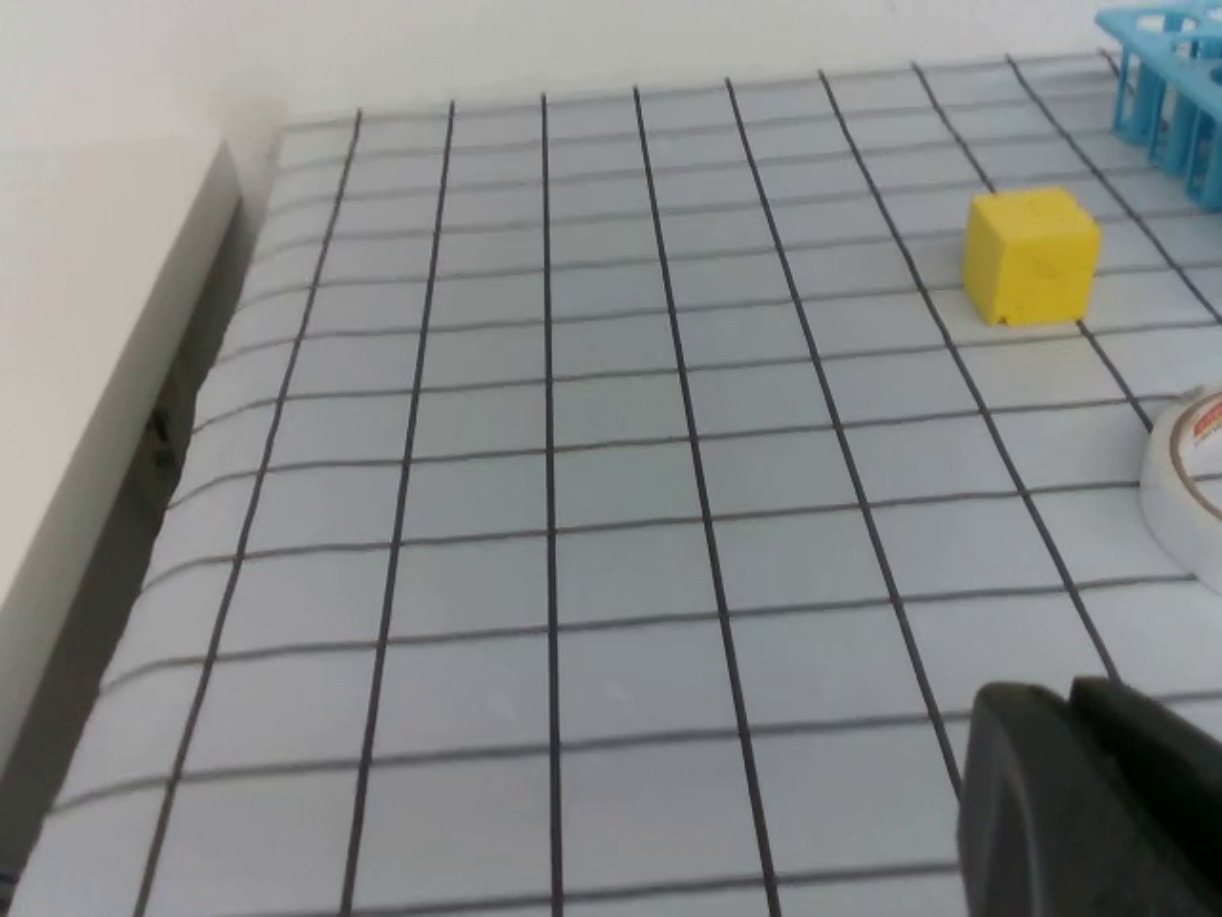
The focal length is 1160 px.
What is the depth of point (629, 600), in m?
0.362
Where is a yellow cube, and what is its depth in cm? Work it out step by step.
Pixel: (1032, 255)
Edge pixels: (965, 256), (1098, 256)
Size in pixels = 1098 − 965 = 133 px
Physical size ≈ 5.0 cm
Depth = focal length × physical size / size in pixels = 1160 × 5.0 / 133 = 43.6 cm
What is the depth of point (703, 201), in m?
0.572
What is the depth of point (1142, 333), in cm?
45.6
